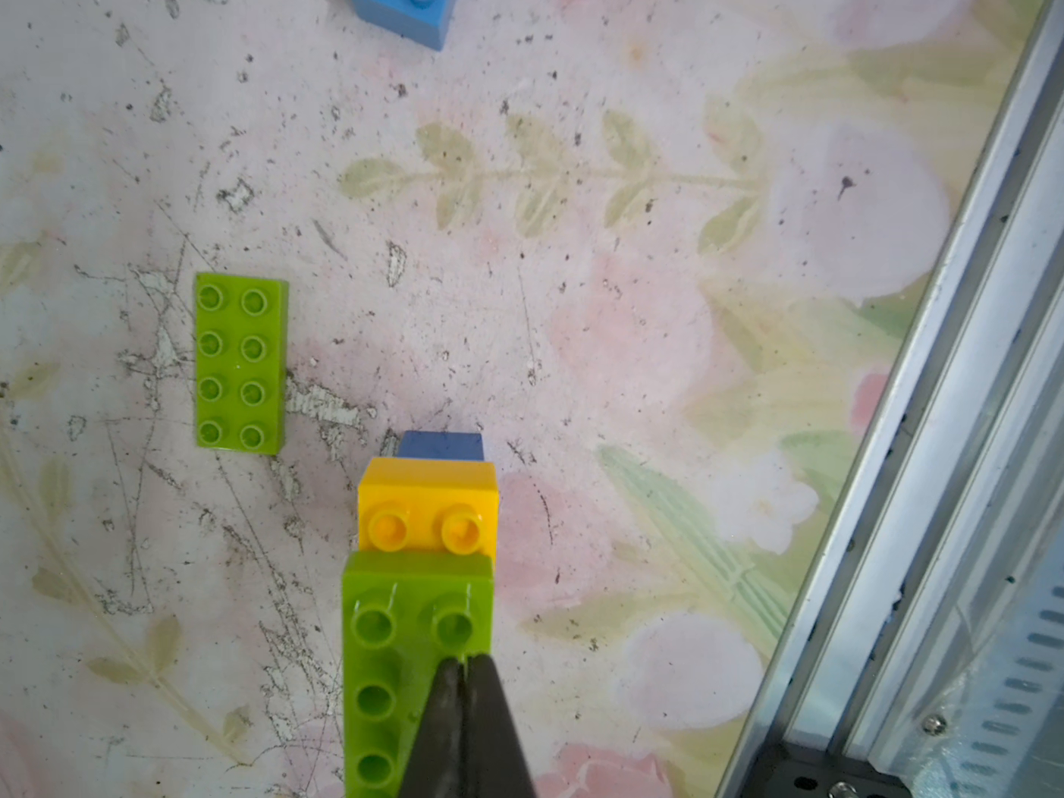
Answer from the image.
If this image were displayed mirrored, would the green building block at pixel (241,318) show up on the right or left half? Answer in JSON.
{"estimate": "right"}

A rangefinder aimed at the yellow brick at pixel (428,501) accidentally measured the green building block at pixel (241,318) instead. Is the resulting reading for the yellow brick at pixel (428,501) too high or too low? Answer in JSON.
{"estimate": "too high"}

